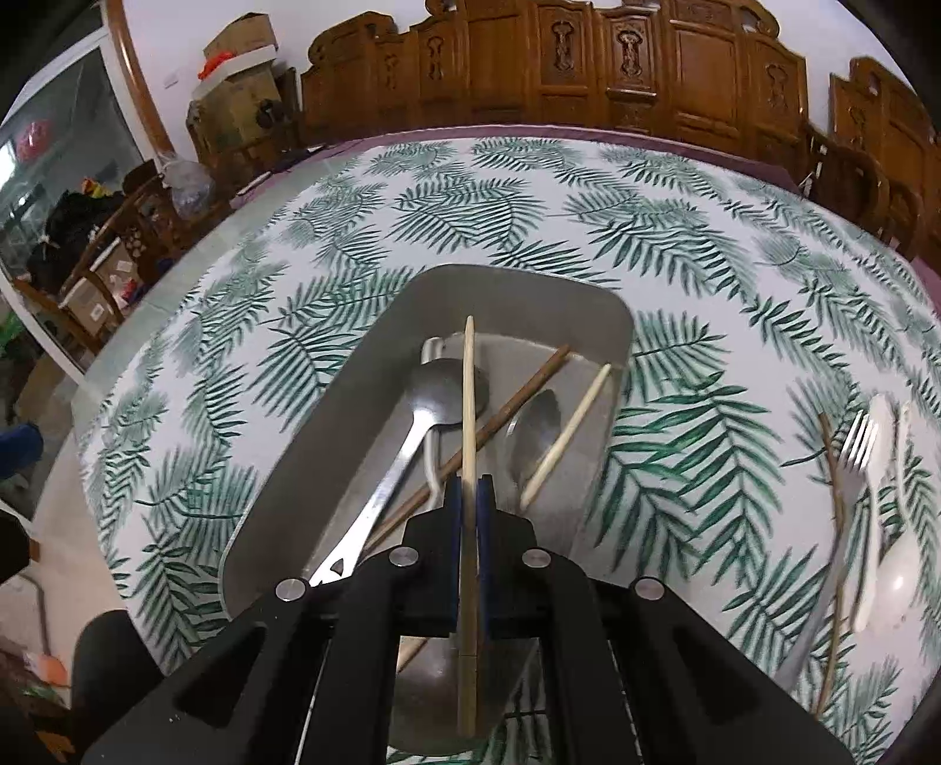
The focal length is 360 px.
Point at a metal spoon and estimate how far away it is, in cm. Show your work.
Position in the image: (534, 428)
Opposite edges: (505, 435), (543, 456)
Span in the image = √((543 - 505)² + (456 - 435)²) = 43 px
True span ≈ 2.2 cm
Distance from the camera = focal length × true span / span in the image = 360 × 2.2 / 43 = 18.4 cm
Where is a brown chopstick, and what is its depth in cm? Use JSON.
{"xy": [557, 359], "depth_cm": 20.4}
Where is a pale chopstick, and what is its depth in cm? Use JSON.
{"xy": [553, 455], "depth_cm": 17.4}
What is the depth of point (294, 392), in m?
0.24
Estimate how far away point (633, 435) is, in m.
0.18
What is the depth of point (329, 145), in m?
1.33
